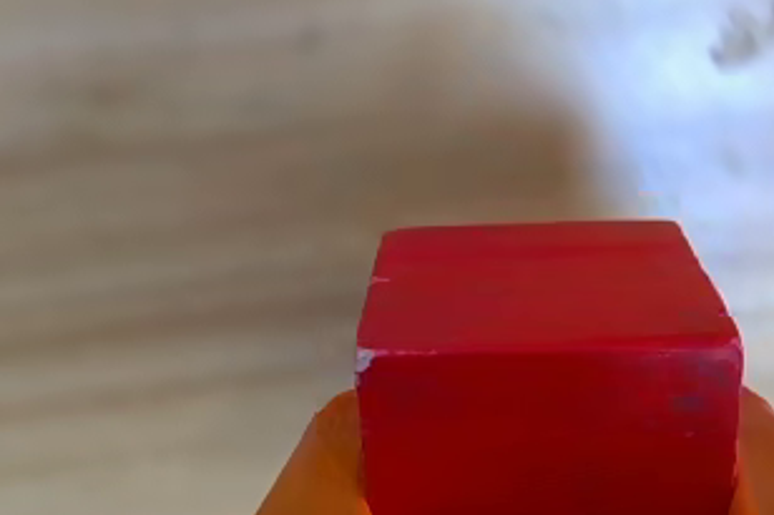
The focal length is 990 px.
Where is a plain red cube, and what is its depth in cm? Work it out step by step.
Pixel: (546, 380)
Endpoints: (362, 440), (733, 428)
Span in pixels = sqrt((733 - 362)^2 + (440 - 428)^2) = 371 px
True span ≈ 4.1 cm
Depth = focal length * true span / span in pixels = 990 * 4.1 / 371 = 10.9 cm
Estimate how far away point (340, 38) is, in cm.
15.5
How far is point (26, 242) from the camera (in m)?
0.168
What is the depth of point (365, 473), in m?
0.112
